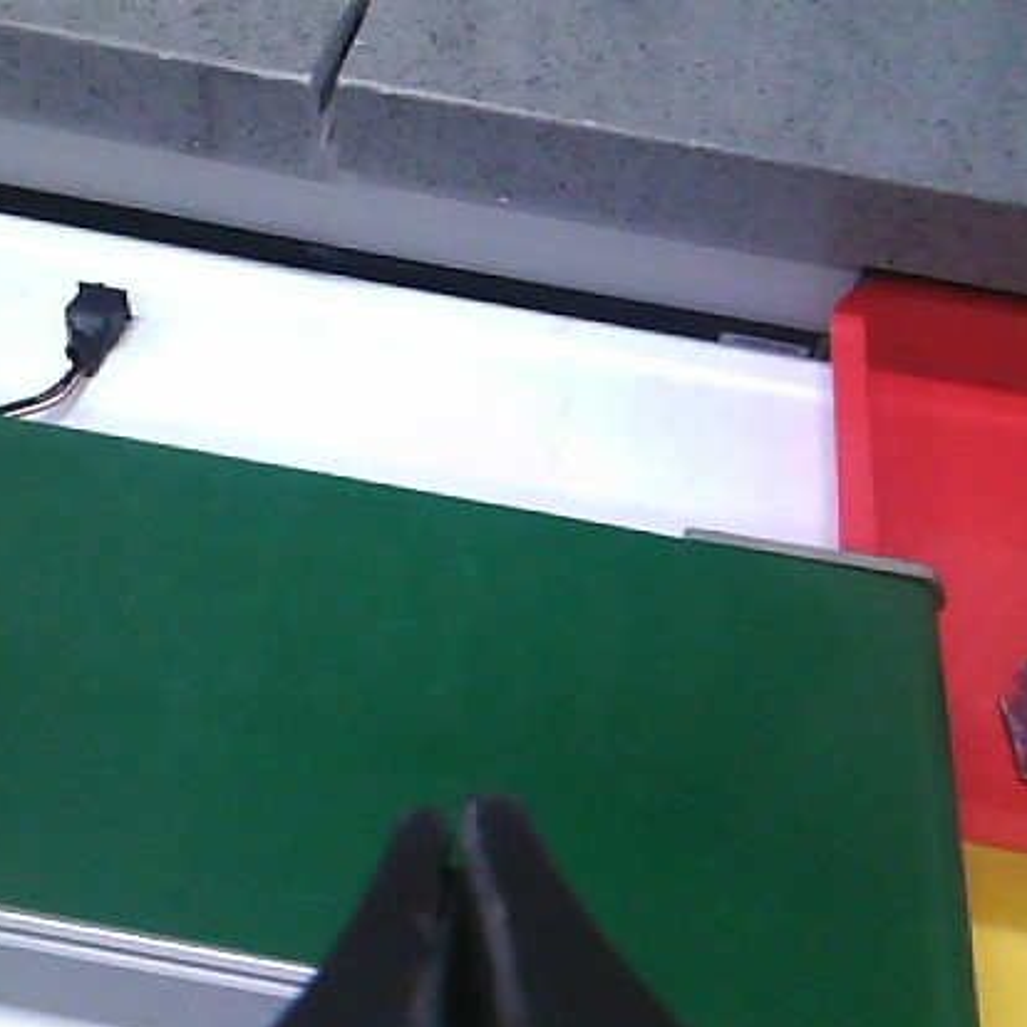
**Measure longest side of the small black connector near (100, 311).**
3.5 cm

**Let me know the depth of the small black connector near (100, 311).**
49.3 cm

